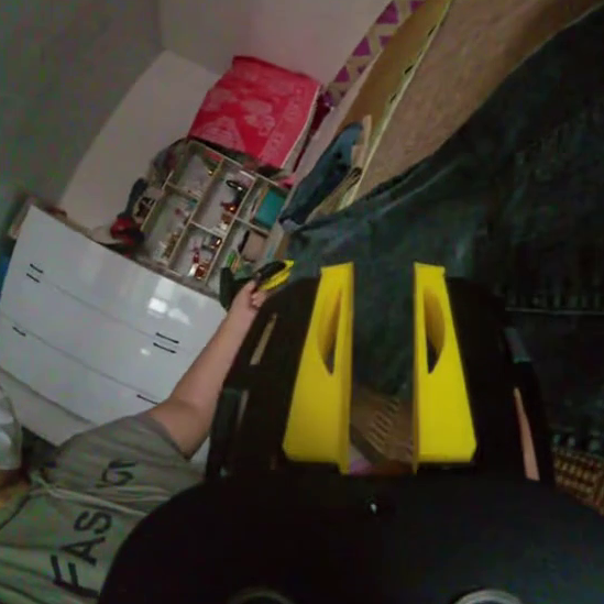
The spot at pixel x=183, y=233 vs the spot at pixel x=167, y=315: how much deeper into the scene is the first, in m? A rough figure will do.
=> The gap is 0.4 metres.
From where this photo was taken, how far away is the spot at pixel x=179, y=182, in m? A rough figure will do.
=> Roughly 3.0 metres from the viewpoint.
What is the distance between the camera and the spot at pixel x=125, y=335, in m? A rough figure will do.
=> Approximately 2.5 metres.
